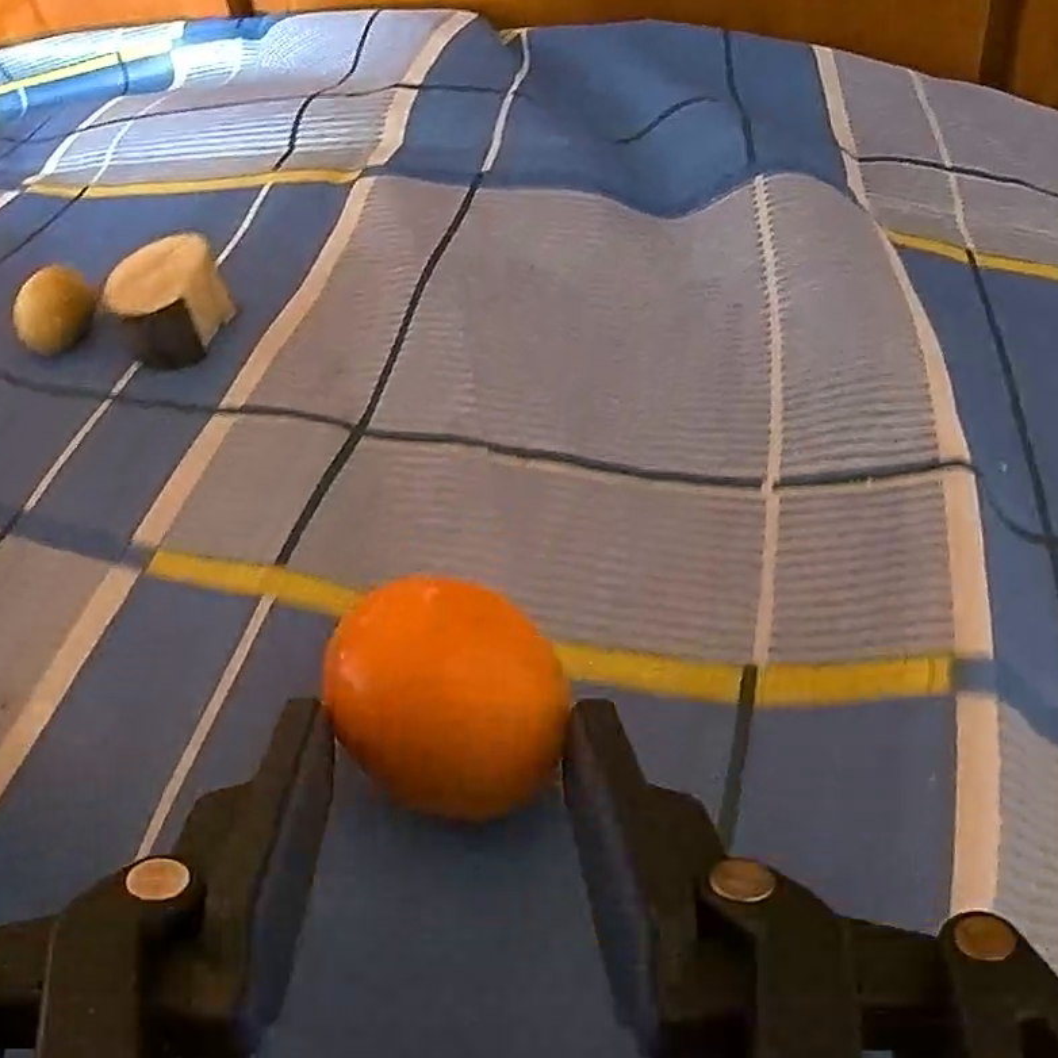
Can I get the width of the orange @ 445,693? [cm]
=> Around 3.6 cm, I'd say.
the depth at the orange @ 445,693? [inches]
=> 4.1 in or so.
